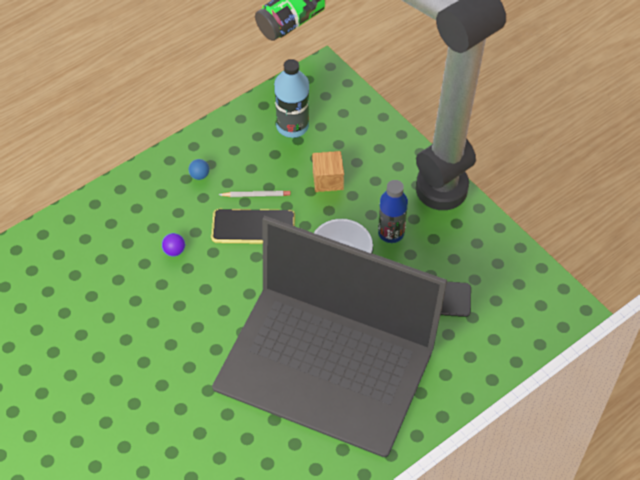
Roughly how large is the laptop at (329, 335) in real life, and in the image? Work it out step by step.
Actual size: about 31.5 cm
Endpoints: (298, 424), (360, 249)
Size in the image = sqrt((360 - 298)^2 + (424 - 249)^2) = 186 px
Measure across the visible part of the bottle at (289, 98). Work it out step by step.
Actual size: about 6.3 cm
Endpoints: (275, 98), (308, 98)
Size in the image = 308 - 275 = 33 px
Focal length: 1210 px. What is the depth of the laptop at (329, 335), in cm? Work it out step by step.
Depth = focal length * actual size / size in the image = 1210 * 31.5 / 186 = 204.9 cm
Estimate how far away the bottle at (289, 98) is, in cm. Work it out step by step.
Depth = focal length * actual size / size in the image = 1210 * 6.3 / 33 = 231.0 cm
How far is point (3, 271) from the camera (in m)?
2.21
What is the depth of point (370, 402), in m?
2.05
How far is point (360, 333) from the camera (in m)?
2.13
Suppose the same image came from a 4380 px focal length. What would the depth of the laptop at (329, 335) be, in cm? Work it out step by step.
Depth = focal length * actual size / size in the image = 4380 * 31.5 / 186 = 741.8 cm
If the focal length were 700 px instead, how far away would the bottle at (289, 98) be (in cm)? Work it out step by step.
Depth = focal length * actual size / size in the image = 700 * 6.3 / 33 = 133.6 cm
